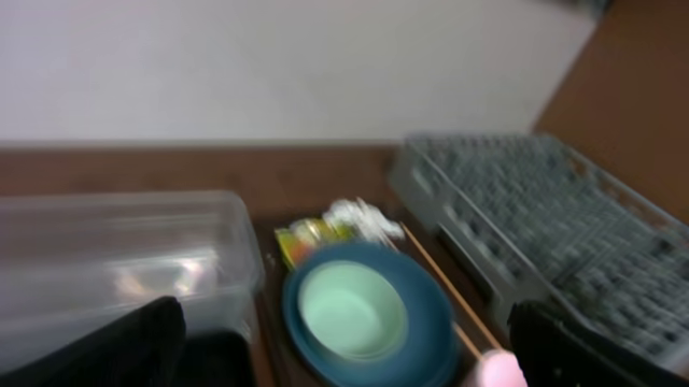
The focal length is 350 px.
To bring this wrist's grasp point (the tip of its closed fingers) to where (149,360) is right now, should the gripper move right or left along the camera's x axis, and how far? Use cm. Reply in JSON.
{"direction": "left", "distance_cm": 4.5}

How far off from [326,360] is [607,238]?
2.137 ft

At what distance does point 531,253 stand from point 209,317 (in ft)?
1.71

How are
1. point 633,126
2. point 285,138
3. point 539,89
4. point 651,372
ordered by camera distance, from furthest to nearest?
point 539,89
point 633,126
point 285,138
point 651,372

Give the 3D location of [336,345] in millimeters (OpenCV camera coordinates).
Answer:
(-12, 171, 393)

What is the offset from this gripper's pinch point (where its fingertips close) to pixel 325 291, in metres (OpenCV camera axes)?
(-0.026, 0.088, 0.338)

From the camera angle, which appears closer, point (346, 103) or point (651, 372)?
point (651, 372)

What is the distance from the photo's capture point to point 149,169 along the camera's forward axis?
1.751 feet

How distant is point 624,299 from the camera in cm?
57.4

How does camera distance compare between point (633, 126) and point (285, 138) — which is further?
point (633, 126)

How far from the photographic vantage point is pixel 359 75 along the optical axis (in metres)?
0.67

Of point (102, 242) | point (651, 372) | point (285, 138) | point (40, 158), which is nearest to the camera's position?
point (651, 372)

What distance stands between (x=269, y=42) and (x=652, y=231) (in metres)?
0.84

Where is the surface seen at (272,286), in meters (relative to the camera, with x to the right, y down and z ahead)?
(-0.092, 0.115, 0.434)

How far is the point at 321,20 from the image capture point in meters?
0.57

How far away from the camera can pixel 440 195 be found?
1.873 feet

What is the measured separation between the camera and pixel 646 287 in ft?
2.00

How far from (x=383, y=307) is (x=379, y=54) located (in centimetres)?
46.5

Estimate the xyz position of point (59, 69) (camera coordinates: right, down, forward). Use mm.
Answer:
(-383, -166, 460)

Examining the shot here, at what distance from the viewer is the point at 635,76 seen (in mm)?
810

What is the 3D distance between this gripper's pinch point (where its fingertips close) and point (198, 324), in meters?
0.29

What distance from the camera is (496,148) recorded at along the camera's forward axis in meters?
0.78

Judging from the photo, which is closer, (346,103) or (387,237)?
(387,237)

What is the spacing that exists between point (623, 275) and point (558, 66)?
22.33 inches

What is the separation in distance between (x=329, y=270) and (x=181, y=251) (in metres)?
0.18

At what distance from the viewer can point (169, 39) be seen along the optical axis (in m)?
0.49

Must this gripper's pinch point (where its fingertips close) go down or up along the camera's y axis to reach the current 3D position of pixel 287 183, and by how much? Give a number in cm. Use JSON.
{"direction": "up", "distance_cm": 5.2}
